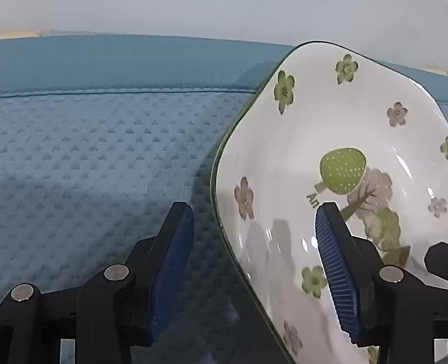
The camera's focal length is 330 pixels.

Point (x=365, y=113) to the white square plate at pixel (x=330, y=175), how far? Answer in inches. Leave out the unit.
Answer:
1.7
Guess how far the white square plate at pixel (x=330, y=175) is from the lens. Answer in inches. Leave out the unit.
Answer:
6.6
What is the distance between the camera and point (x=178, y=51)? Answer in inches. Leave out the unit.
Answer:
6.6
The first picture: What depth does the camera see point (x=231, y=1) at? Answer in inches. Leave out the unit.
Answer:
8.0
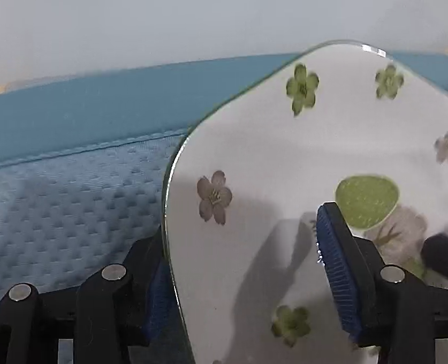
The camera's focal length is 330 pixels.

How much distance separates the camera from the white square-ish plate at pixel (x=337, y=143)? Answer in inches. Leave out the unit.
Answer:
6.0
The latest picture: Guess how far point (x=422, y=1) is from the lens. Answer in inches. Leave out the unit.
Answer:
9.8
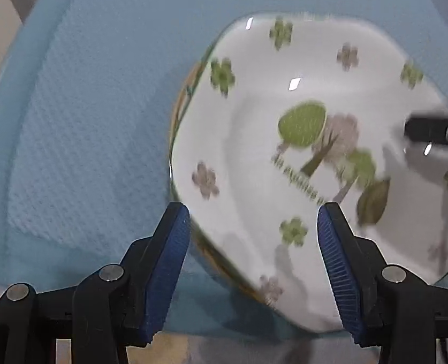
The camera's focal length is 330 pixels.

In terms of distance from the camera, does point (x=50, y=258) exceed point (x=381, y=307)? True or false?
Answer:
true
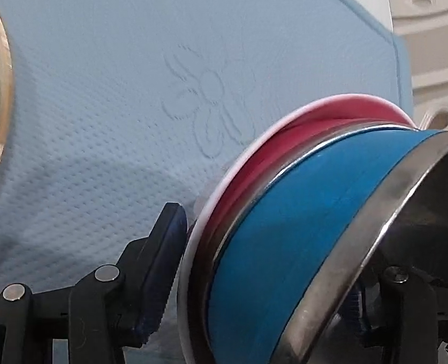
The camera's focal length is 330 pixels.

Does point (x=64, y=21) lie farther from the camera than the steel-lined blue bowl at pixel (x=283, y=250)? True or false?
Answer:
true
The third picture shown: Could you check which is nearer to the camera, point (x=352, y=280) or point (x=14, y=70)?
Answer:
point (x=352, y=280)
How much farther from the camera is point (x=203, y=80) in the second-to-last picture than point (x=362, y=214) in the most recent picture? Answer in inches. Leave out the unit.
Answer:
3.6
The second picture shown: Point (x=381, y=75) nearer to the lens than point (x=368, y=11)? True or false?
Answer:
true
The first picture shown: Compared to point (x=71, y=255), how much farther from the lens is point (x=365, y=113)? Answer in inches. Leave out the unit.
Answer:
1.9
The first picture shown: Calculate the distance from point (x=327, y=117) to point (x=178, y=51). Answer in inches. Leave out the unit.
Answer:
3.5
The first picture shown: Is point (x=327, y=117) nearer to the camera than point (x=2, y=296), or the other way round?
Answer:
point (x=2, y=296)
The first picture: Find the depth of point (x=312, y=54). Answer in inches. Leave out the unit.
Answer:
6.1
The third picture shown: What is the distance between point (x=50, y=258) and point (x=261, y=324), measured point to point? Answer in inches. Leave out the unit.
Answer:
4.9
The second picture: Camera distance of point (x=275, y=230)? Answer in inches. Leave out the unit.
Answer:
5.1
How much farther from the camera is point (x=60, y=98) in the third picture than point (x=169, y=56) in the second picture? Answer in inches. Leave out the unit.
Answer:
1.3
